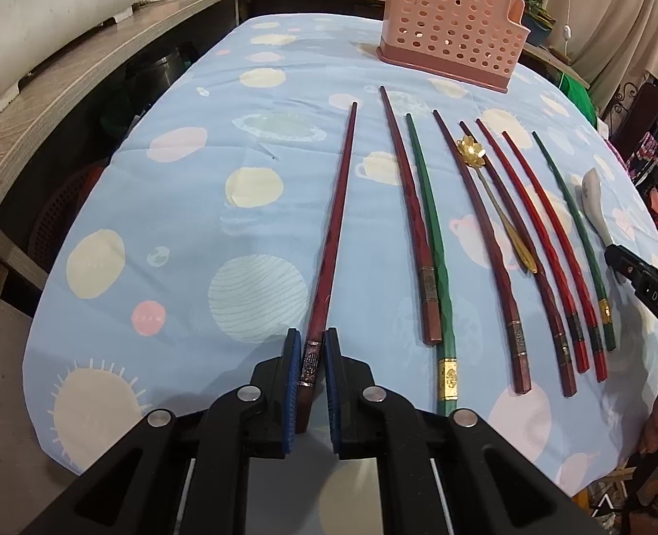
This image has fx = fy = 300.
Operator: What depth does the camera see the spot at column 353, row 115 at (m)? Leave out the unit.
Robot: 0.215
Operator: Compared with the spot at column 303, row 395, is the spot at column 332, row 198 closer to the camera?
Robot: no
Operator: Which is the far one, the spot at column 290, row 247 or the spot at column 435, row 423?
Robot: spot at column 290, row 247
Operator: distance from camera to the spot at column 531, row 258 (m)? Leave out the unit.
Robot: 0.161
